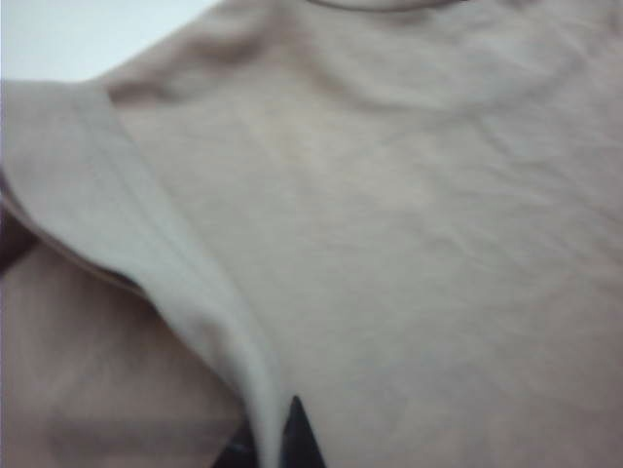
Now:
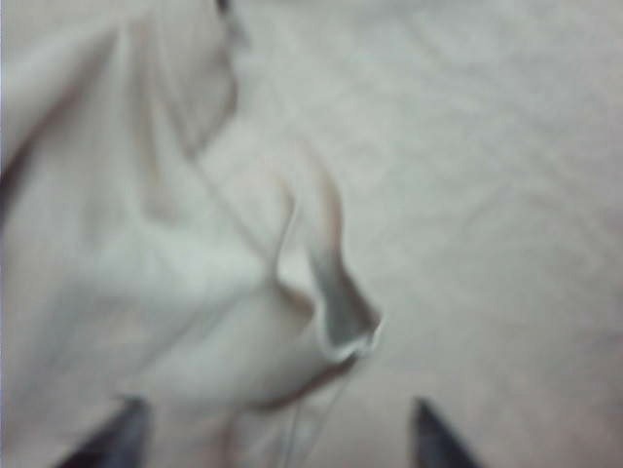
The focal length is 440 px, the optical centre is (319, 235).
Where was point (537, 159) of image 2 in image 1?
[603, 247]
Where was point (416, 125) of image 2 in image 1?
[487, 219]
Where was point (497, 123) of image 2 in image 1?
[563, 215]
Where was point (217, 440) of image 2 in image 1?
out of view
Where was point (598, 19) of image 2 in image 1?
out of view
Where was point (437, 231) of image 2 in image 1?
[512, 318]
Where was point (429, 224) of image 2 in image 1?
[505, 311]
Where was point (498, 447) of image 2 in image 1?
out of view
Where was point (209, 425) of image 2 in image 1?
out of view
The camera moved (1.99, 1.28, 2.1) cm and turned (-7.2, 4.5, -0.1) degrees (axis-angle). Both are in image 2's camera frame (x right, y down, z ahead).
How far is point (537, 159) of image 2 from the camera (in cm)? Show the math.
In image 1: (603, 247)
Lens distortion: small
With the camera's turn undone = (603, 247) rotated by (7.2, -4.5, 0.1) degrees = (557, 193)
Parallax in y = 193 − 159 = 34 px
Pixels from centre = 193 − 235 = -42 px
Depth = (focal length × move down − pixels from centre × move ahead) ÷ parallax = (440 × 1.28 − (-42) × 2.1) ÷ 34 = (563.2 − (-88.2)) ÷ 34 = 651.4 ÷ 34 = 19.2 cm
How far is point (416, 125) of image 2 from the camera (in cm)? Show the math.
In image 1: (487, 219)
Lens distortion: small
With the camera's turn undone = (487, 219) rotated by (7.2, -4.5, 0.1) degrees = (450, 164)
Parallax in y = 164 − 125 = 39 px
Pixels from centre = 164 − 235 = -71 px
Depth = (focal length × move down − pixels from centre × move ahead) ÷ parallax = (440 × 1.28 − (-71) × 2.1) ÷ 39 = (563.2 − (-149.1)) ÷ 39 = 712.3 ÷ 39 = 18.3 cm
